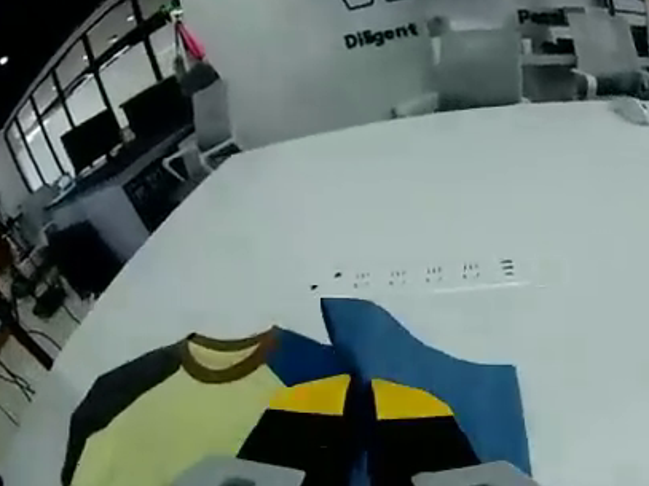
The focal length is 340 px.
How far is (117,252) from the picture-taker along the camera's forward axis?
2062mm

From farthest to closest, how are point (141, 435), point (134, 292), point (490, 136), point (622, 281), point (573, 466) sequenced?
1. point (490, 136)
2. point (134, 292)
3. point (141, 435)
4. point (622, 281)
5. point (573, 466)

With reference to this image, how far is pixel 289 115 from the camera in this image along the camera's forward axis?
2471 mm

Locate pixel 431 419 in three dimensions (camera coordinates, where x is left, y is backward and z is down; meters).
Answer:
(-0.028, -0.079, 0.049)

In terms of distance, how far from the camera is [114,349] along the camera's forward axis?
42.7 cm

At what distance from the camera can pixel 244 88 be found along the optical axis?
92.52 inches

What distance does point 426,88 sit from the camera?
2.17 meters

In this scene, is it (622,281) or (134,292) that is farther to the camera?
(134,292)

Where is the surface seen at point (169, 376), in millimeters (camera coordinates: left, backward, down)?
(188, -353, 162)

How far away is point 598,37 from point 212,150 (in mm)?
2326

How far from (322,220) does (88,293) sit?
260.1cm

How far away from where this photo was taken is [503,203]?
0.42m

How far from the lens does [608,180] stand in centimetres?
37.6

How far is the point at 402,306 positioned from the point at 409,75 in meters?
2.28

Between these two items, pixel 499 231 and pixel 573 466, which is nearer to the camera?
pixel 573 466

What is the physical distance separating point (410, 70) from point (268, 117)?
3.744 ft

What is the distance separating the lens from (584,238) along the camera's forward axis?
0.32m
